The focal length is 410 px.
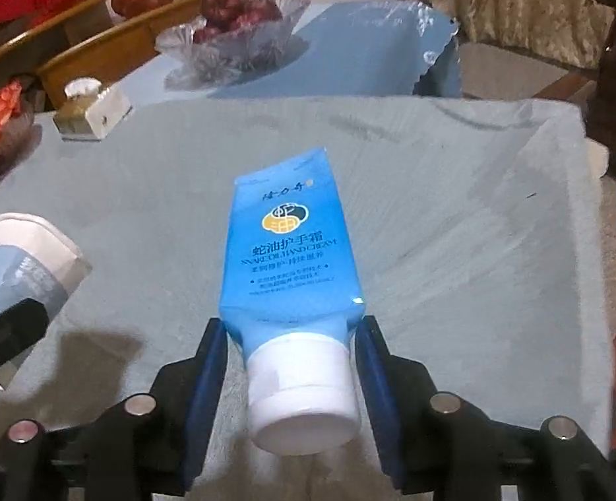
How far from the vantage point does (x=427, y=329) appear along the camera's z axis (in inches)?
8.96

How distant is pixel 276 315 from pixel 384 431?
5.2cm

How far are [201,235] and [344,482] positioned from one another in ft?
0.74

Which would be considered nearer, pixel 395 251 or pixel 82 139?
pixel 395 251

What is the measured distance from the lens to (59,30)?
979 mm

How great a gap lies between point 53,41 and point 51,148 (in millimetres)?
760

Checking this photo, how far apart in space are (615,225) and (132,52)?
5.065 ft

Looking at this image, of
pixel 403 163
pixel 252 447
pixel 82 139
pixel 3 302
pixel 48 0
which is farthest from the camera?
pixel 48 0

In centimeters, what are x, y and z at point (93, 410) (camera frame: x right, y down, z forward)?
(-14.0, 10.8, 22.6)

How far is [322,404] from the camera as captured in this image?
0.318ft

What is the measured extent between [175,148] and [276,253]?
1.176ft

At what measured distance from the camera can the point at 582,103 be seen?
1282 mm

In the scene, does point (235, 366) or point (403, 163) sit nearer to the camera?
point (235, 366)

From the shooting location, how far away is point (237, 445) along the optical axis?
200 mm

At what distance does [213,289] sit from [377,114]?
0.23m

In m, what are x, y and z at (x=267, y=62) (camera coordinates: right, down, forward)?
(-0.062, -0.294, 0.585)

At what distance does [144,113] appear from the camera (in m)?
0.55

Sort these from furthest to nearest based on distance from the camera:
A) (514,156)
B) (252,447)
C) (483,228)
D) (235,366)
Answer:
(514,156) > (483,228) > (235,366) > (252,447)

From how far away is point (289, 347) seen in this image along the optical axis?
108 millimetres

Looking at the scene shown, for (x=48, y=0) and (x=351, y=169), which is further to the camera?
(x=48, y=0)

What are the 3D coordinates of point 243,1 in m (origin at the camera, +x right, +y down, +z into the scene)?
(-0.102, -0.398, 0.557)

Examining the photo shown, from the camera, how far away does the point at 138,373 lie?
0.797ft

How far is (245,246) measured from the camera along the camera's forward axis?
14.9 centimetres
